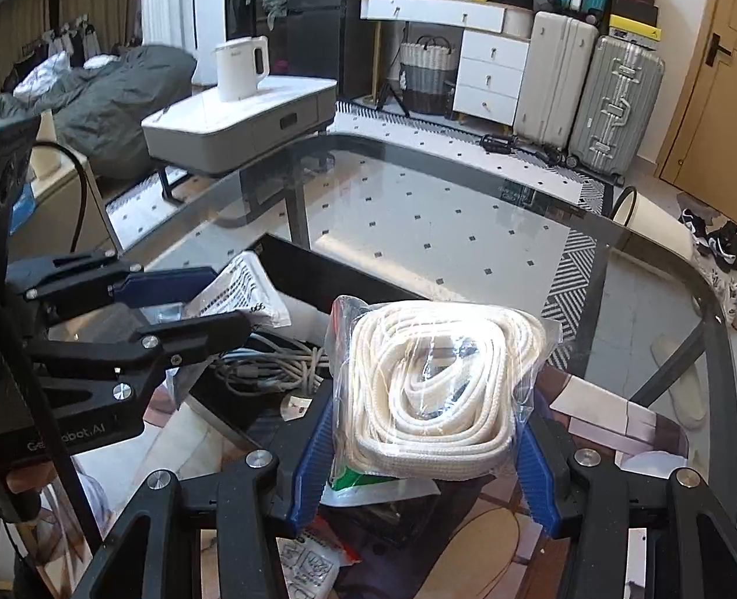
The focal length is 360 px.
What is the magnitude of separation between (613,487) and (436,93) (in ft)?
6.85

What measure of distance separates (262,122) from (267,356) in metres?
0.99

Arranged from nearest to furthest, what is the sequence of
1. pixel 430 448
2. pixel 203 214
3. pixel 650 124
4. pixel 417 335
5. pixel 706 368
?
pixel 430 448
pixel 417 335
pixel 706 368
pixel 203 214
pixel 650 124

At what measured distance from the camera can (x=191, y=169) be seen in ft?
3.34

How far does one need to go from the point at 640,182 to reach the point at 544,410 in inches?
82.41

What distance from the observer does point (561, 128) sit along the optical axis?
1411 millimetres

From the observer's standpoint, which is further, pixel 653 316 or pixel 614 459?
pixel 653 316

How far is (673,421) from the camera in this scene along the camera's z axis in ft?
0.67

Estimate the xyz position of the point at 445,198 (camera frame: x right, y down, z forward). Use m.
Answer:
(0.097, -0.130, 0.438)

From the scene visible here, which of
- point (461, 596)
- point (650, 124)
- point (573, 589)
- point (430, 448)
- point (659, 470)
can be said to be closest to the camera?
point (573, 589)

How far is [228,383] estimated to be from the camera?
0.754 feet

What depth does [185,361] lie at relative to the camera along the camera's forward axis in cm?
13.2

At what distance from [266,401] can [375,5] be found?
211.3cm

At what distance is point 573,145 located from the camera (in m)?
1.43

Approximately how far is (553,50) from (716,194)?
1381 millimetres

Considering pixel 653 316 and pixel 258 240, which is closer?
pixel 258 240

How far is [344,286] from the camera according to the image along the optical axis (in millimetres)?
226

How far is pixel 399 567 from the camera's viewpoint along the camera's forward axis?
0.521 feet

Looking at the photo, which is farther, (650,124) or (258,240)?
(650,124)

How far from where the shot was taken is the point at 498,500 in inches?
7.20

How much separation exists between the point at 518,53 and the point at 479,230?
5.032 ft

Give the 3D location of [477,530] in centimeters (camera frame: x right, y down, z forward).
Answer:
(5.9, 13.6, 17.1)

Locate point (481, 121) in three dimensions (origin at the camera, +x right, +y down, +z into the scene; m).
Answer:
(0.594, -0.987, 1.726)
